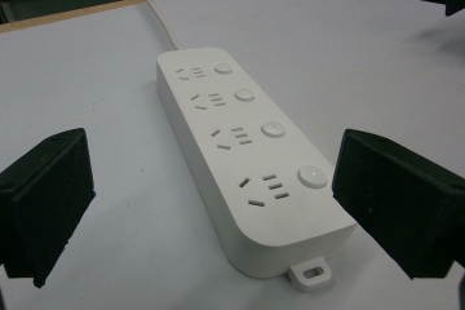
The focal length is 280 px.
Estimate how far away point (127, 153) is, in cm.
20.7
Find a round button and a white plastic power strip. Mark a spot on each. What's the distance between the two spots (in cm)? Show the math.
Round button: at (311, 175), depth ~ 14.8 cm
White plastic power strip: at (261, 171), depth ~ 15.3 cm
Difference in the image plane ~ 2.6 cm
Depth difference = 15.3 - 14.8 = 0.5 cm
Straight-line distance = sqrt(difference in the image plane**2 + depth difference**2) = sqrt(2.6**2 + 0.5**2) = 2.6 cm
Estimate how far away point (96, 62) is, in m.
0.315
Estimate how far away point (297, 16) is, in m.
0.450
